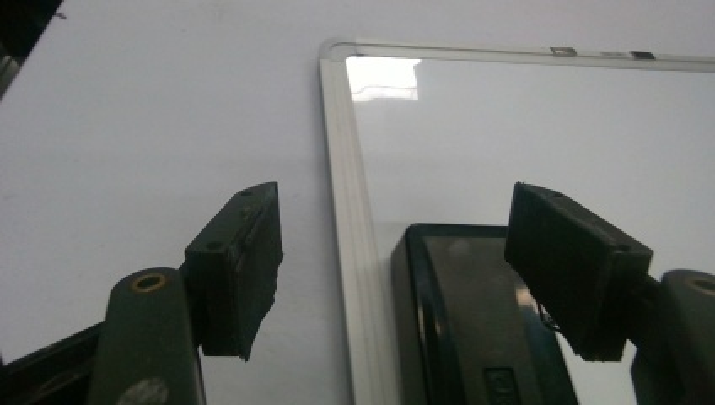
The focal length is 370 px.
If I'm looking through this camera, how far away is pixel (x=687, y=68)?
=> around 11.3 in
In terms of distance from the camera, does pixel (x=365, y=328) exceed pixel (x=221, y=294)? Reply YES or NO.
=> YES
Depth to pixel (x=236, y=125), please.
=> around 8.1 in
How far away from the viewer does pixel (x=51, y=125) sit?
=> around 7.5 in
